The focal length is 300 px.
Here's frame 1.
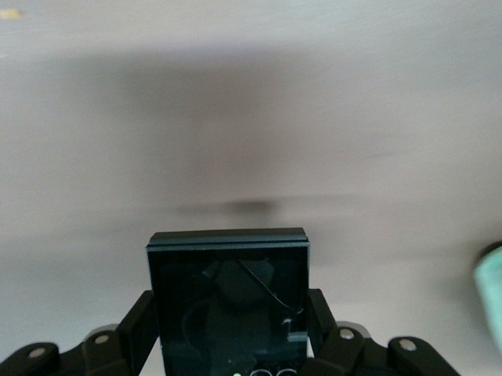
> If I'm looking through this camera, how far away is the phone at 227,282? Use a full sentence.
The z-distance from the camera to the phone at 227,282 is 0.135 m.
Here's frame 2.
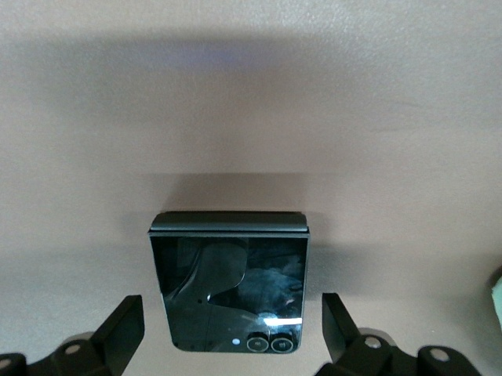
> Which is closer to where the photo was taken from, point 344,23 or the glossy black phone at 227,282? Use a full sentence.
Of point 344,23 and the glossy black phone at 227,282, the lower depth value goes to point 344,23.
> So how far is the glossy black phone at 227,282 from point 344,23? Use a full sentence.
Measured point to point, the glossy black phone at 227,282 and point 344,23 are 0.121 m apart.
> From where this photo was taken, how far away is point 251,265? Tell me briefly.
The camera is separated from point 251,265 by 0.143 m.
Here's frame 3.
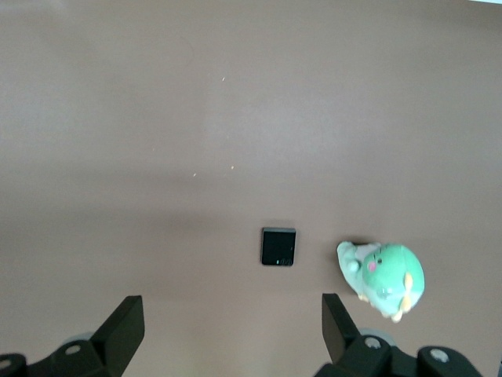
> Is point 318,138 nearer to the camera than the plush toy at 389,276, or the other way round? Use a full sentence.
Between the plush toy at 389,276 and point 318,138, the one that comes first in depth is the plush toy at 389,276.
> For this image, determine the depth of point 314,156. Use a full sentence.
The estimated depth of point 314,156 from the camera is 0.648 m.
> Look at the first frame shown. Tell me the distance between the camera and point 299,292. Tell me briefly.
The distance from the camera to point 299,292 is 0.136 m.
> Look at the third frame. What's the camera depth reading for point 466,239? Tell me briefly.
The distance from the camera to point 466,239 is 0.694 m.
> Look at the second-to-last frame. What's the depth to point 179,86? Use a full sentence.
From the look of it, point 179,86 is 0.122 m from the camera.
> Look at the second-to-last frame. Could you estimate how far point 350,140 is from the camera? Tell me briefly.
Point 350,140 lies at roughly 0.130 m from the camera.
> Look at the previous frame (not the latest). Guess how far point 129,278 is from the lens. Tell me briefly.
The picture puts point 129,278 at a depth of 0.167 m.
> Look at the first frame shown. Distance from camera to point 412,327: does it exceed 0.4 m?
No
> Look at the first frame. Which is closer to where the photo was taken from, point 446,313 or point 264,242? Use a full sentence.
Between point 446,313 and point 264,242, the lens is nearest to point 264,242.
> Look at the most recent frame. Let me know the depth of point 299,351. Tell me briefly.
Point 299,351 has a depth from the camera of 0.709 m.
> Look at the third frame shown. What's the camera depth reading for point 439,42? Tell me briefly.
Measured from the camera, point 439,42 is 0.628 m away.
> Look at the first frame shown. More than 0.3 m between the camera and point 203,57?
No
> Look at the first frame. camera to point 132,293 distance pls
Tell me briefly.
Point 132,293 appears at a camera distance of 0.212 m.
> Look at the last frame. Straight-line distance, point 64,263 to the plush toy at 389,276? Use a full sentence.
The Euclidean distance from point 64,263 to the plush toy at 389,276 measures 0.653 m.
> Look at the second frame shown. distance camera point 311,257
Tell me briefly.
In camera coordinates, point 311,257 has a depth of 0.157 m.
